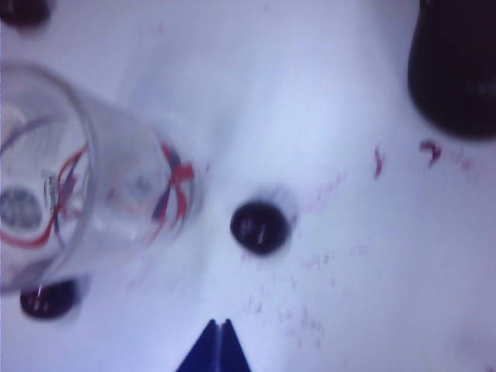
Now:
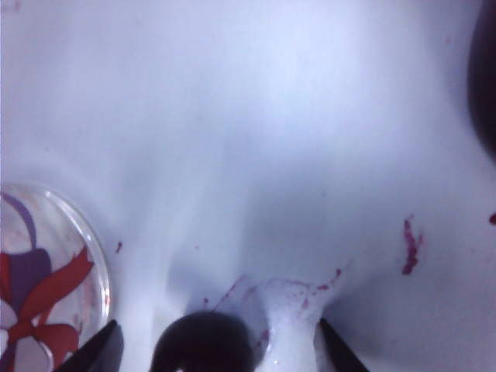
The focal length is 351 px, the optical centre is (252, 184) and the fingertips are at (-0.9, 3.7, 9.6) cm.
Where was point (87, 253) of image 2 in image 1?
[192, 168]
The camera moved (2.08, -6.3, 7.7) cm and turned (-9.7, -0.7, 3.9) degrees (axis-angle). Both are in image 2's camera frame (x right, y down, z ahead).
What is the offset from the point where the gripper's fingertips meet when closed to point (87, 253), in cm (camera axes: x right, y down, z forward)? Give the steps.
Same point in image 1: (192, 168)
Lens distortion: small
Corrected for the turn = (192, 168) rotated by (9.7, 0.7, -3.9) degrees = (192, 112)
Disparity in y = 112 − 253 = -141 px
Pixels from centre = 112 − 184 = -72 px
Depth = (focal length × move down − pixels from centre × move ahead) / disparity = (351 × (-6.3) − (-72) × 7.7) / (-141) = (-2211.3 − (-554.4)) / (-141) = -1656.9 / (-141) = 11.8 cm
Right of the camera = (x − centre x) × depth / focal length = (87 − 252) × 11.8 / 351 = -5.5 cm
Down from the camera = (y − centre y) × depth / focal length = (253 − 184) × 11.8 / 351 = 2.3 cm
Offset = (right, down, depth) − fingertips = (-5.5, 2.3, 11.8) − (-0.9, 3.7, 9.6) = (-4.6, -1.4, 2.2) cm
Would the fingertips close on that exact spot? no
